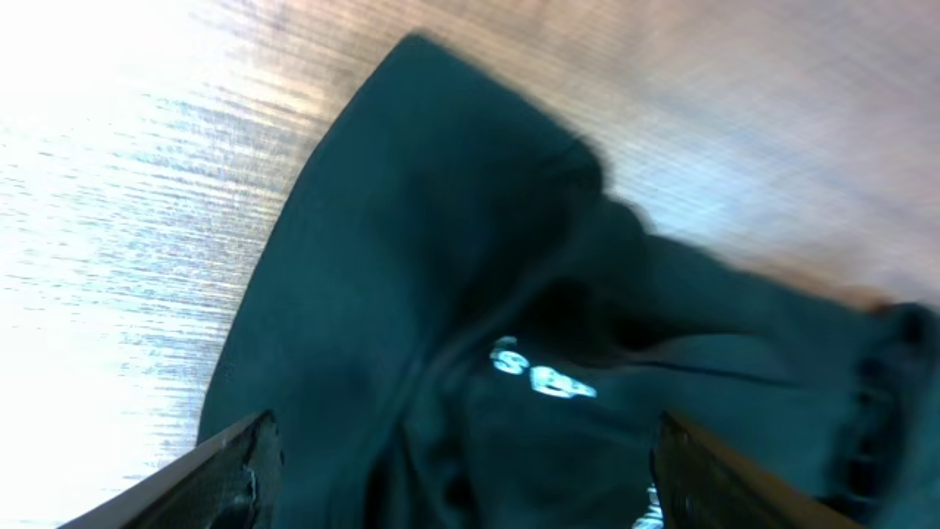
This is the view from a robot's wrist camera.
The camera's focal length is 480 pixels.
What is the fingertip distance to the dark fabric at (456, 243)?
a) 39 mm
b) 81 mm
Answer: b) 81 mm
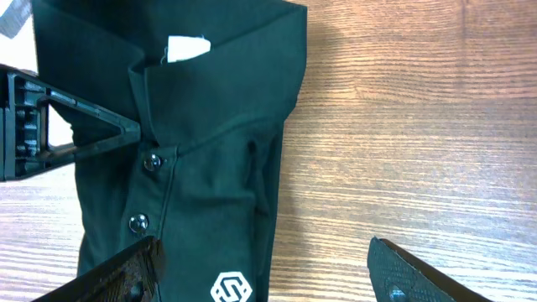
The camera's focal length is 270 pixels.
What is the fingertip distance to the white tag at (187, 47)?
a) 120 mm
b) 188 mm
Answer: b) 188 mm
